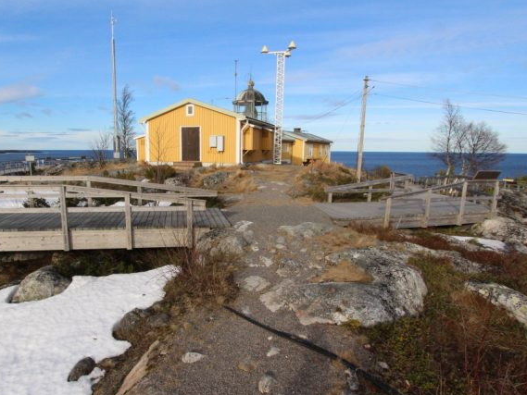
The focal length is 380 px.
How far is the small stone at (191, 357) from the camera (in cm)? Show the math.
Opposite edges: (181, 357), (204, 357)
Real size ≈ 28.3 cm
Apparent size = 204 − 181 = 23 px
Distance = focal length × real size / apparent size = 380 × 28.3 / 23 = 467.6 cm
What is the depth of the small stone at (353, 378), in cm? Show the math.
Opposite edges: (350, 369), (355, 391)
Real size ≈ 24.1 cm
Apparent size = √((355 − 350)² + (391 − 369)²) = 23 px
Distance = focal length × real size / apparent size = 380 × 24.1 / 23 = 398.2 cm
